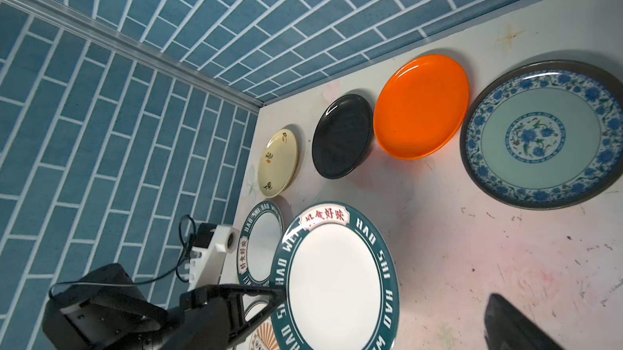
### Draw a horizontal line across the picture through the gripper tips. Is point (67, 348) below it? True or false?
True.

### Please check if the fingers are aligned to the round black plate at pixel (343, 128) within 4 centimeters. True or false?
false

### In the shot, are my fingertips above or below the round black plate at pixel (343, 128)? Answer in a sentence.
In the shot, the fingertips are below the round black plate at pixel (343, 128).

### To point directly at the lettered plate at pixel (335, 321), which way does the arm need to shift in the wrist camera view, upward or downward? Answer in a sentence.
Shift down, then it points at the lettered plate at pixel (335, 321).

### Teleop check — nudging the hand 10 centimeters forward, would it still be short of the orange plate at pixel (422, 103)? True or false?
true

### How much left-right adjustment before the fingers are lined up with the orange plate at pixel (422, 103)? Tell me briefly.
Roughly 11.0 centimeters to the right.

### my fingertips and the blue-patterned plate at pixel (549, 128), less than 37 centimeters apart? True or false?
true

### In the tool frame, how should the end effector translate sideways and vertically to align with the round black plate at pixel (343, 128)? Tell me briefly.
It's 0.8 centimeters to the left and 8.9 centimeters down.

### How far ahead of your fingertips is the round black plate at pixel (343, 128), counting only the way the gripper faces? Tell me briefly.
Close to 40.2 centimeters.

